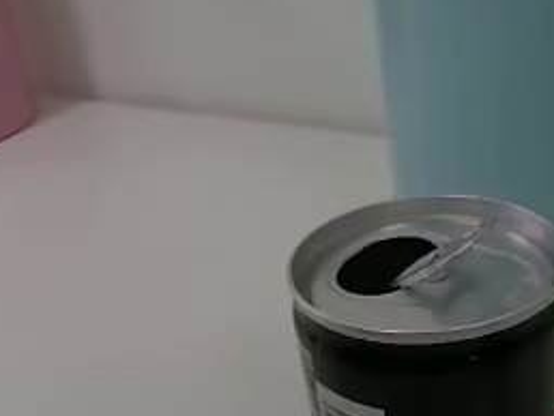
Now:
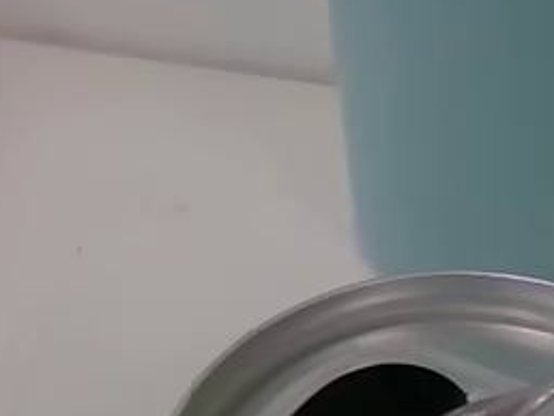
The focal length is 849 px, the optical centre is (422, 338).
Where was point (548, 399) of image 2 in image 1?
[473, 243]
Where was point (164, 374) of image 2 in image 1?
[256, 336]
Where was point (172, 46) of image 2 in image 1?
[257, 108]
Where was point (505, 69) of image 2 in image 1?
[499, 112]
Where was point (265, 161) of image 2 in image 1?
[331, 194]
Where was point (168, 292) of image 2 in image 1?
[258, 284]
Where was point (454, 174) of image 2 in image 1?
[467, 189]
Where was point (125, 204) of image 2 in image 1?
[223, 225]
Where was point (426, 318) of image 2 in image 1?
[420, 218]
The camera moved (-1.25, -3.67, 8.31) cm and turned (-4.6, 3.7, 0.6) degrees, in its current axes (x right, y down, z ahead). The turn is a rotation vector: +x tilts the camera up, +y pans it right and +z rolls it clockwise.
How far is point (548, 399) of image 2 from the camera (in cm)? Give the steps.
Same point in image 1: (473, 243)
Lens distortion: small
With the camera's turn undone = (473, 243) rotated by (4.6, -3.7, -0.6) degrees = (417, 173)
Parallax in y = 173 - 399 = -226 px
Pixels from centre = 173 - 338 = -165 px
Depth = (focal length * move down - pixels from centre * move ahead) / parallax = (849 * (-3.67) - (-165) * 8.31) / (-226) = (-3115.83 - (-1371.15)) / (-226) = -1744.68 / (-226) = 7.7 cm
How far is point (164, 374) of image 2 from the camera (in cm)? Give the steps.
Same point in image 1: (256, 336)
Lens distortion: small
With the camera's turn undone = (256, 336) rotated by (4.6, -3.7, -0.6) degrees = (197, 269)
Parallax in y = 269 - 374 = -105 px
Pixels from centre = 269 - 338 = -69 px
Depth = (focal length * move down - pixels from centre * move ahead) / parallax = (849 * (-3.67) - (-69) * 8.31) / (-105) = (-3115.83 - (-573.39)) / (-105) = -2542.44 / (-105) = 24.2 cm
